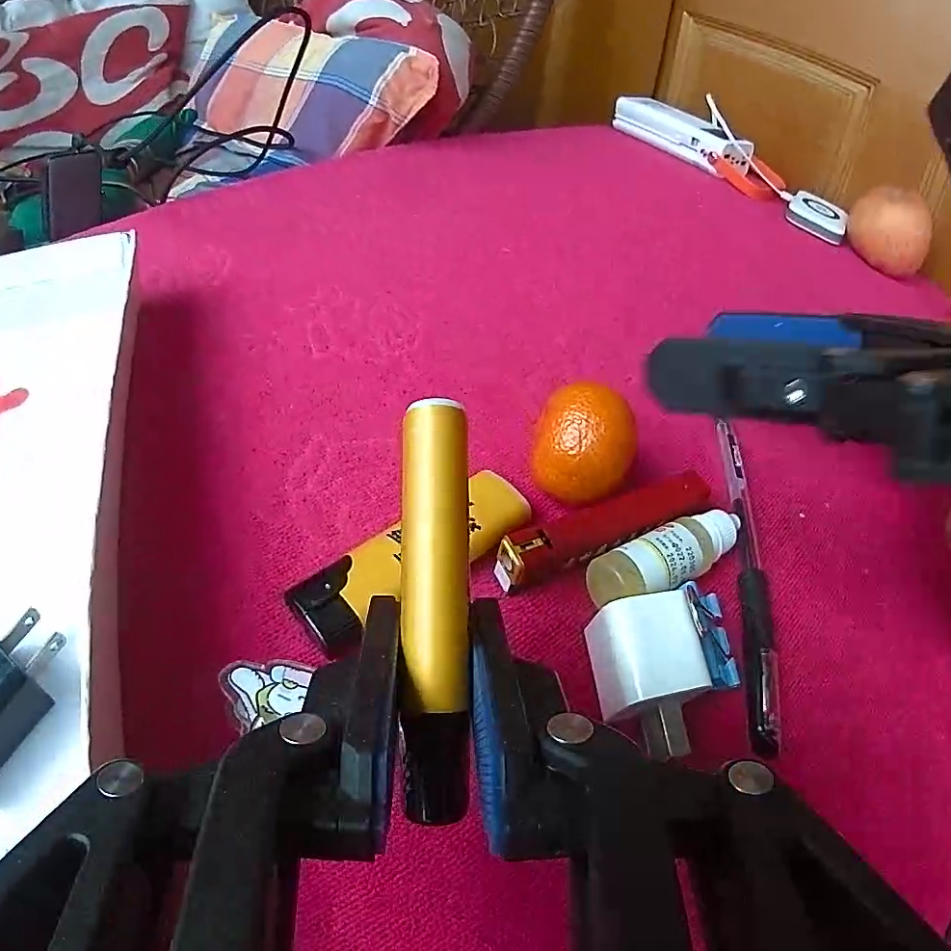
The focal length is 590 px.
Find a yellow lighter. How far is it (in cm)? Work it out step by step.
Location: (435, 578)
Endpoints: (399, 612), (468, 612)
Size in the image = 468 − 399 = 69 px
Physical size ≈ 1.2 cm
Distance = focal length × physical size ÷ size in the image = 590 × 1.2 ÷ 69 = 10.3 cm
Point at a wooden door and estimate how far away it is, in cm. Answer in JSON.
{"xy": [804, 58], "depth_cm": 40.3}
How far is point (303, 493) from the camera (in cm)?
19.4
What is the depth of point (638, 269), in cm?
32.1
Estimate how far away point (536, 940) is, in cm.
10.7
